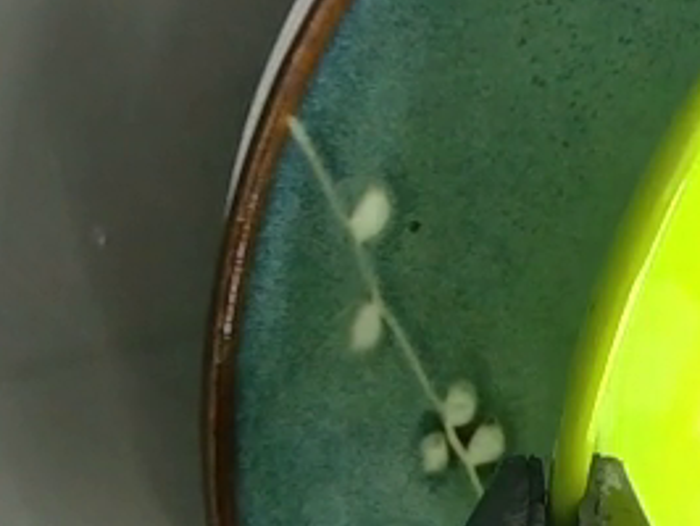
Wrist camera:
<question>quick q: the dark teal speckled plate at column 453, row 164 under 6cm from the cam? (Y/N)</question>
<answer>N.</answer>
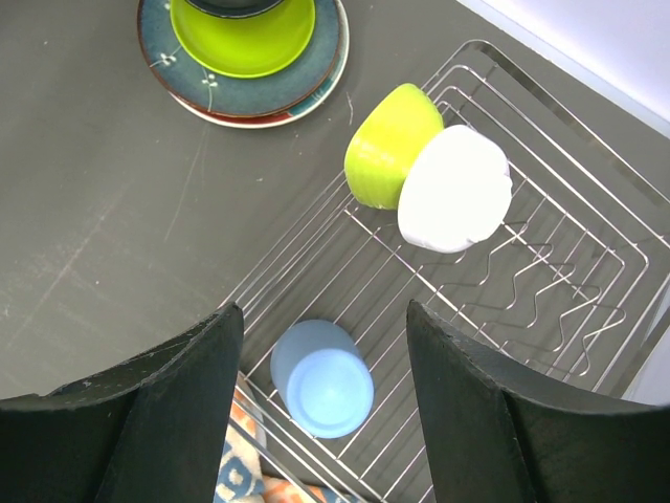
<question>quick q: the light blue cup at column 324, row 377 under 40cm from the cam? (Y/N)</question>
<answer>Y.</answer>
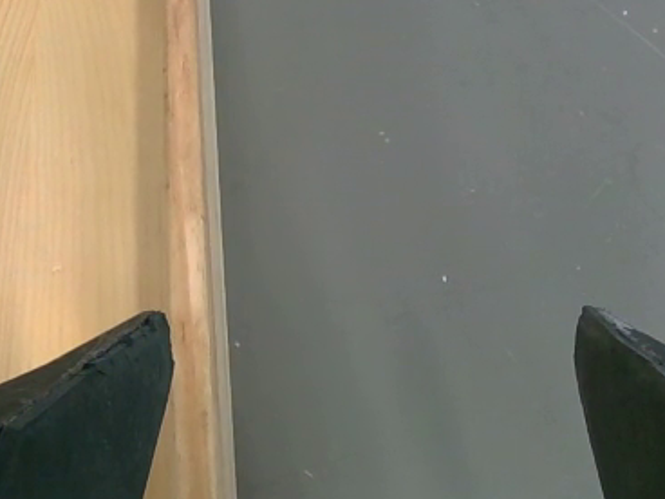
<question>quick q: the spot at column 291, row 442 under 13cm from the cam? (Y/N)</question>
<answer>N.</answer>
